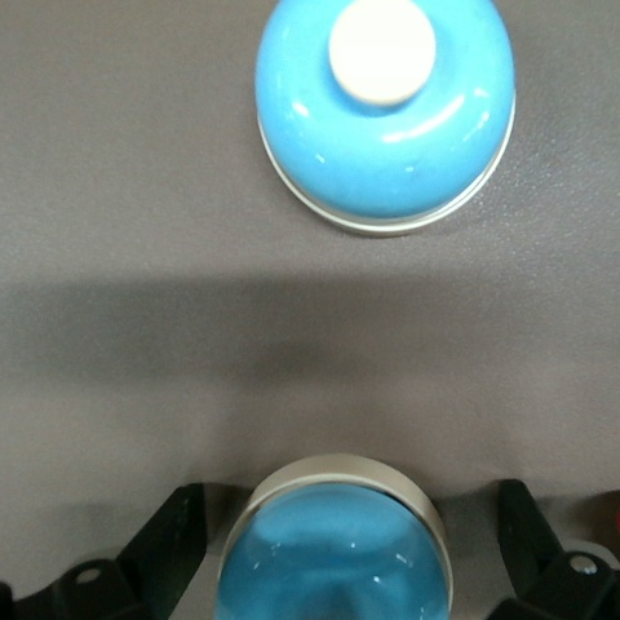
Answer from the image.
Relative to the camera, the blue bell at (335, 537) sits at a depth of 11.3 cm.
